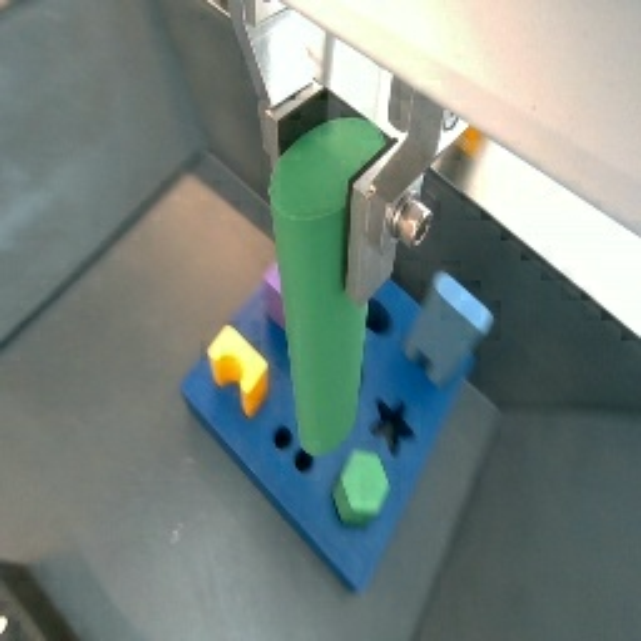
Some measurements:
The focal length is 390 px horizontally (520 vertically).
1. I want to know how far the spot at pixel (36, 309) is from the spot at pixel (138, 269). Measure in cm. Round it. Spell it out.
Twelve centimetres
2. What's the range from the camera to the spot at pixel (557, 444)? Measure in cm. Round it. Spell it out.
Forty-one centimetres
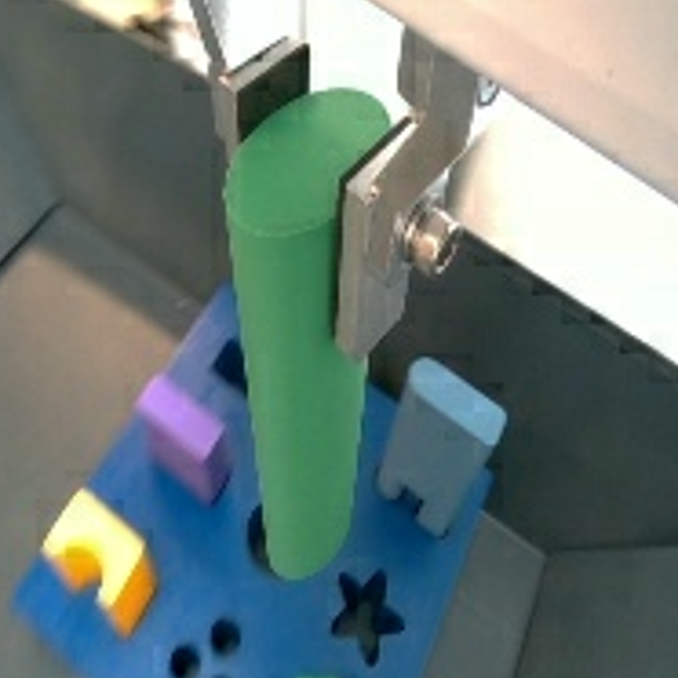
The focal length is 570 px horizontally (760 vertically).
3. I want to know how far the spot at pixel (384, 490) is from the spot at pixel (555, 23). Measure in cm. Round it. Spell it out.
Thirty-three centimetres
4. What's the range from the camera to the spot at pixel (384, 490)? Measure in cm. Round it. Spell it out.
Thirty-eight centimetres
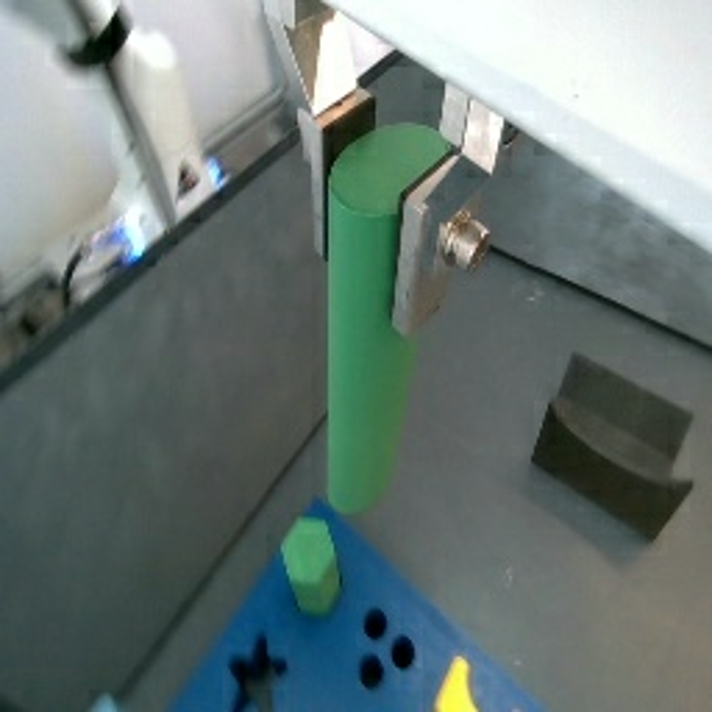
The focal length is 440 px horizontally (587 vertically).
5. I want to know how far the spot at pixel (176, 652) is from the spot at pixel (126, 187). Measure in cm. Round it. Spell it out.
Forty-six centimetres
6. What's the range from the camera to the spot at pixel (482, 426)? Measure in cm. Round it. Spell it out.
Forty-nine centimetres
